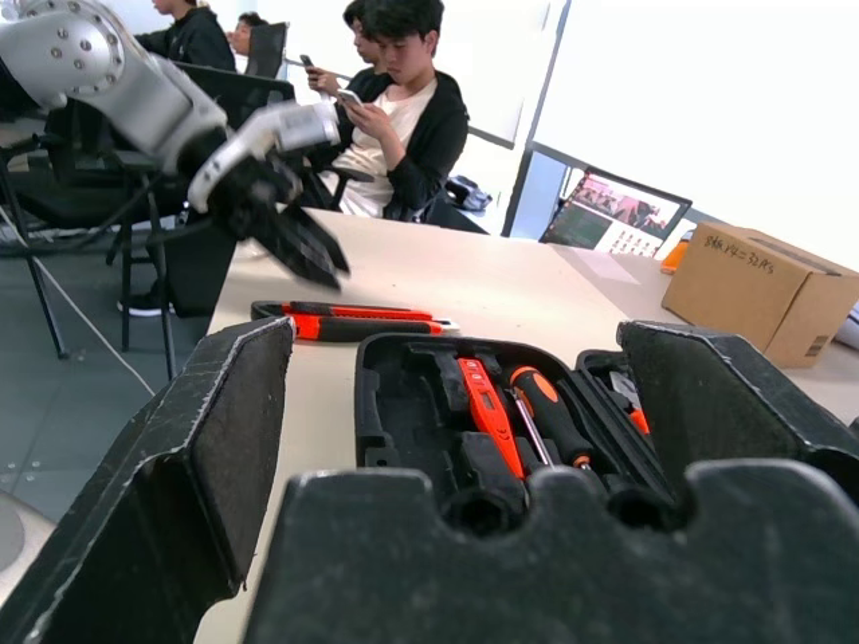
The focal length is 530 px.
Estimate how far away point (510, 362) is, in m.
0.363
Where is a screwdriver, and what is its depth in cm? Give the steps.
Pixel: (541, 399)
Edge pixels: (538, 429), (567, 410)
Size in the image = sqrt((567 - 538)^2 + (429 - 410)^2) = 35 px
Actual size: about 2.0 cm
Distance from the camera = focal length * actual size / size in the image = 530 * 2.0 / 35 = 30.3 cm
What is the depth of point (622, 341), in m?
0.104
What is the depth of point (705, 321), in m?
0.543
